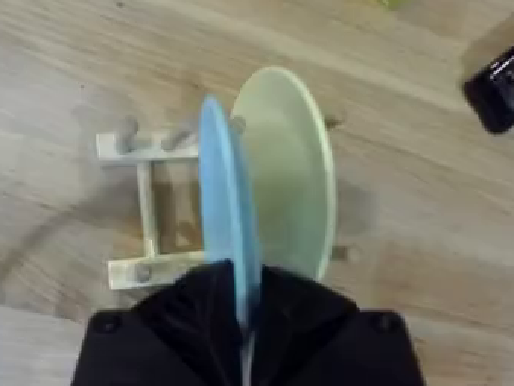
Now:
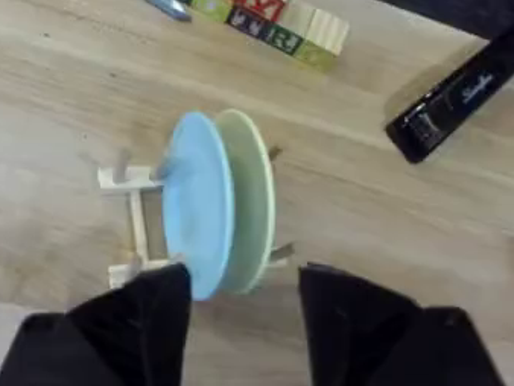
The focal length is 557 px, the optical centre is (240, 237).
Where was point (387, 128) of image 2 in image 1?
[464, 86]
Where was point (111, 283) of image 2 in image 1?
[111, 278]
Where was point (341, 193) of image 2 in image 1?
[402, 170]
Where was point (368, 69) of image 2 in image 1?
[448, 6]
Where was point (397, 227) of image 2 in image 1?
[467, 214]
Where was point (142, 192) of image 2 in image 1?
[151, 164]
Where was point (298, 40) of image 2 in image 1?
out of view
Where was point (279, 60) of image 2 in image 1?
out of view
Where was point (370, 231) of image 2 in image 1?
[433, 219]
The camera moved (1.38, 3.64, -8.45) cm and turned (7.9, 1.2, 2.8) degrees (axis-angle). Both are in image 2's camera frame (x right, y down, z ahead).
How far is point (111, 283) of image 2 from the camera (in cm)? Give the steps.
Match in image 1: (111, 278)
Lens distortion: small
Corrected for the turn = (111, 278) rotated by (-7.9, -1.2, -2.8) degrees = (100, 364)
Parallax in y = 364 − 283 = 81 px
Pixels from centre = 364 − 237 = 127 px
Depth = (focal length × move down − pixels from centre × move ahead) ÷ parallax = (557 × 3.64 − 127 × (-8.45)) ÷ 81 = (2027.48 − (-1073.15)) ÷ 81 = 3100.63 ÷ 81 = 38.3 cm
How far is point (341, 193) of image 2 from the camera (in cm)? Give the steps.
Match in image 1: (402, 170)
Lens distortion: small
Corrected for the turn = (402, 170) rotated by (-7.9, -1.2, -2.8) degrees = (387, 240)
Parallax in y = 240 − 193 = 47 px
Pixels from centre = 240 − 237 = 3 px
Depth = (focal length × move down − pixels from centre × move ahead) ÷ parallax = (557 × 3.64 − 3 × (-8.45)) ÷ 47 = (2027.48 − (-25.35)) ÷ 47 = 2052.83 ÷ 47 = 43.7 cm
